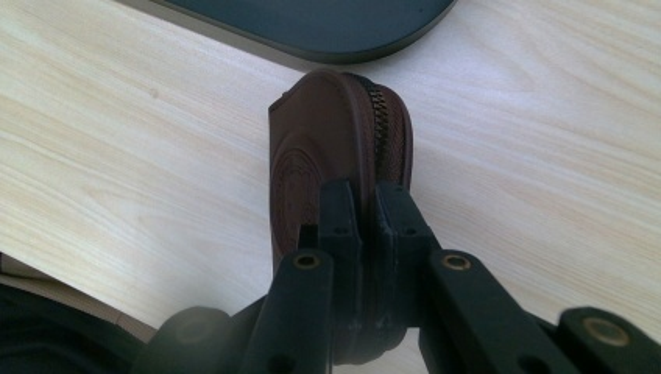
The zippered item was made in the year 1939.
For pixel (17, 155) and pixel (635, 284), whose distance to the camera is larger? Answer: Pixel (17, 155).
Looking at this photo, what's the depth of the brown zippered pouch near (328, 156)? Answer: 4.5 in.
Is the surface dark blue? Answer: No, it's pale wood-grain.
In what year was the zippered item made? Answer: It was made in 1939.
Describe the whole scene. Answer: A dark brown zippered case stands on a pale wood-grain surface, with the black jaws of a gripper in front of it. Part of a dark, rounded-corner object is visible at the top edge. Something dark is in the lower left corner, beyond the edge of the surface.
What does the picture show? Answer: A black gripper is positioned at a dark brown zippered case on a light wood-grain surface.
